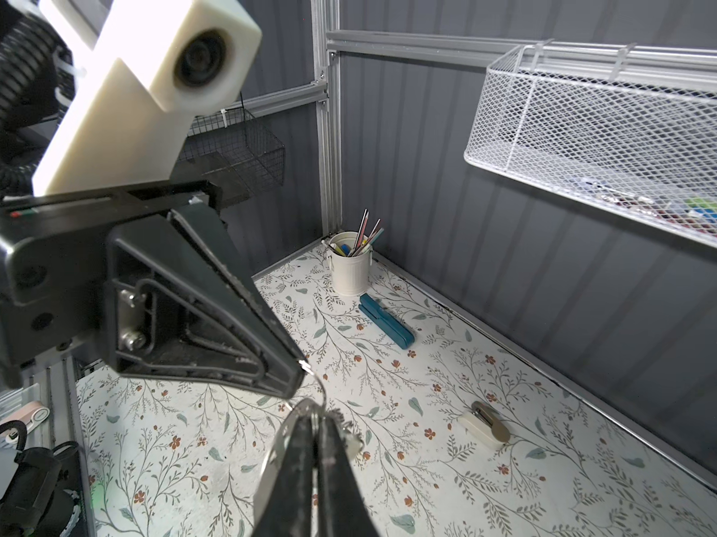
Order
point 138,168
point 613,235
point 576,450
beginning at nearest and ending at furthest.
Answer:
point 138,168 < point 613,235 < point 576,450

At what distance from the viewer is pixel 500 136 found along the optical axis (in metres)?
0.400

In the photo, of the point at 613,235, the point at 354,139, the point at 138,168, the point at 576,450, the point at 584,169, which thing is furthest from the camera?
the point at 354,139

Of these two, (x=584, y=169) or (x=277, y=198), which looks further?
(x=277, y=198)

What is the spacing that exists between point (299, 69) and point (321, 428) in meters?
0.755

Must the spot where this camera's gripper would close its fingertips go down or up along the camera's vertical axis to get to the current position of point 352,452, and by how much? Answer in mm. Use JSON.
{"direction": "down", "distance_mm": 229}

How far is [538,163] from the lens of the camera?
0.388 meters

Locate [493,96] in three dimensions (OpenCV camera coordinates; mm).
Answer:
(159, -196, 388)

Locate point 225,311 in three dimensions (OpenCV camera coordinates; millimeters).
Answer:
(-48, 14, 103)

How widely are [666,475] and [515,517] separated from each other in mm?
237

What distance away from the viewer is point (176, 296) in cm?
10.4

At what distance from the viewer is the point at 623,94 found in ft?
1.026

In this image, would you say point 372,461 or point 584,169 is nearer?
point 584,169

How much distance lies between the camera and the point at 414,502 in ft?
1.487

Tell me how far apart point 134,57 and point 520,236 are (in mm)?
610

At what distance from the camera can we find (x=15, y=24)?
94mm

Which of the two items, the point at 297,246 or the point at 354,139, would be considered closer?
the point at 354,139

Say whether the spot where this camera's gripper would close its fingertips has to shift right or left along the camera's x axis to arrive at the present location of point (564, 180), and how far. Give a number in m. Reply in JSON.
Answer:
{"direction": "right", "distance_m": 0.247}

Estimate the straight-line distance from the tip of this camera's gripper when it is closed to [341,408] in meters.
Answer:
0.484

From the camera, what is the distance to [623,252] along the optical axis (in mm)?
484

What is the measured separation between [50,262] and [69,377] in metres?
0.715

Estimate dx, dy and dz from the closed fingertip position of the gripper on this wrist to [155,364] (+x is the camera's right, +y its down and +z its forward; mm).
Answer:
(-70, -11, 21)

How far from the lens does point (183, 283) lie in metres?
0.098

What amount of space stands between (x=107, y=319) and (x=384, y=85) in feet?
2.203

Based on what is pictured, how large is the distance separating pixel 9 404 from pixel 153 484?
0.366 metres

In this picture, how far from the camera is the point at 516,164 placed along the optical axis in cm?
40.2

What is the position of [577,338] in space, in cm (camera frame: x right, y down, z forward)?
(37.5, 11.4, 58.9)
